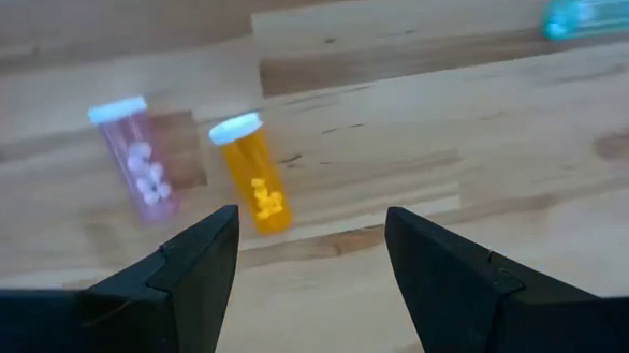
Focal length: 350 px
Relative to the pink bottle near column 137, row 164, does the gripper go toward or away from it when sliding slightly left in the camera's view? toward
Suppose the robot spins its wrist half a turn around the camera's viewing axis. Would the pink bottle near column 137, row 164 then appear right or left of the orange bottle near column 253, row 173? right
